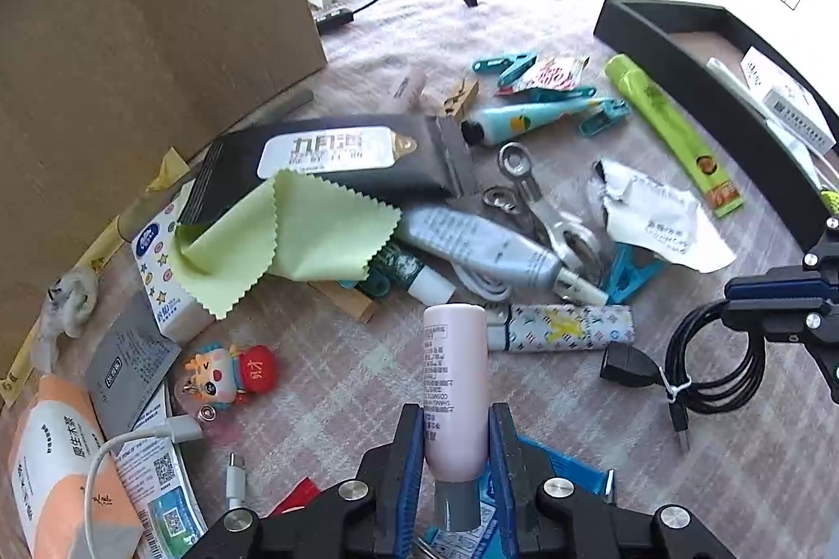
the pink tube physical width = 19 mm
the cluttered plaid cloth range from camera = 180 mm
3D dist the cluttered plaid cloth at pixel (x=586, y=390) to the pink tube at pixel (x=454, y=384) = 96 mm
